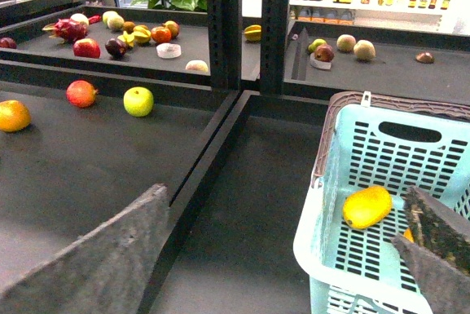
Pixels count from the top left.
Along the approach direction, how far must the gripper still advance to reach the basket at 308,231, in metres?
The basket at 308,231 is 0.175 metres ahead.
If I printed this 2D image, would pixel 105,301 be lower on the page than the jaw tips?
Yes.
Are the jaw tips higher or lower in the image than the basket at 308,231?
In the image, the jaw tips appear higher than the basket at 308,231.
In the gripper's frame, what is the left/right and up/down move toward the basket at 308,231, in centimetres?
The gripper should go 5.1 centimetres right and 21.4 centimetres down.
